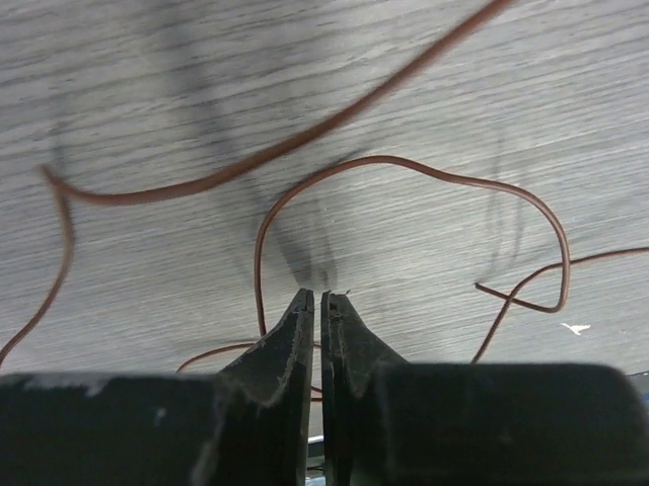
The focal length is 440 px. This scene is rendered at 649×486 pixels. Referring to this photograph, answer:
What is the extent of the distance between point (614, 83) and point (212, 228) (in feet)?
0.355

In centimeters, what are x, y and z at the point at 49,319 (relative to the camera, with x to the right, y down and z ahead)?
(-9.5, 2.6, 15.1)

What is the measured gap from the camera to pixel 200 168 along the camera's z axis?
0.107m

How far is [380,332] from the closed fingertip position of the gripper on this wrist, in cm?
5.3

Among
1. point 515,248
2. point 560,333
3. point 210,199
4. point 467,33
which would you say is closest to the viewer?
point 467,33

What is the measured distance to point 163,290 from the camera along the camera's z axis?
14.5 cm

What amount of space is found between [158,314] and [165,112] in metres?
0.086

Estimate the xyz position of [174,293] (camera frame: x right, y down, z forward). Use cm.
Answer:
(-5.0, 1.7, 14.7)

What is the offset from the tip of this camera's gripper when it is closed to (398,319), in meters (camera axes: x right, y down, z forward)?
(0.031, 0.013, 0.033)

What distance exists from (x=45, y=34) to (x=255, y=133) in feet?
0.140

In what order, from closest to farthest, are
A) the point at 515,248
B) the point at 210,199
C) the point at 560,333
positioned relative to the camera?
the point at 210,199, the point at 515,248, the point at 560,333

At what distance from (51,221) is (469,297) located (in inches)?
5.73

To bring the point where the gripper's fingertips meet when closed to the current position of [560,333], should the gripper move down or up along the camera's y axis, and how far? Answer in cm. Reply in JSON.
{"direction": "down", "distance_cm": 2.7}

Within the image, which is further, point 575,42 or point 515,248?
point 515,248

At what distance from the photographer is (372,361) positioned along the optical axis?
0.084m

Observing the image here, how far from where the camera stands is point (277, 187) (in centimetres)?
11.5

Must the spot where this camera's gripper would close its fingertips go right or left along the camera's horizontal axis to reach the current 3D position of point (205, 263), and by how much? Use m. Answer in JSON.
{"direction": "left", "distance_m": 0.036}

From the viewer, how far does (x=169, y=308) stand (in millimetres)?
155

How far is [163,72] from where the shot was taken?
87 millimetres

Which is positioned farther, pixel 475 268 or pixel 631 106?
pixel 475 268

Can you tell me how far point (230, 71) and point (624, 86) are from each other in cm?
9.2

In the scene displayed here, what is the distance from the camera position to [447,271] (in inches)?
6.24

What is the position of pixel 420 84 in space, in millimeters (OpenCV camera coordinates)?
(21, -35, 96)

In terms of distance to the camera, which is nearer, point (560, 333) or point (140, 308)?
point (140, 308)

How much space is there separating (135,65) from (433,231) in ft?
0.308

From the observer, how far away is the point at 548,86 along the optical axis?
10.0 centimetres

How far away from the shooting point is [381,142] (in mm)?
108
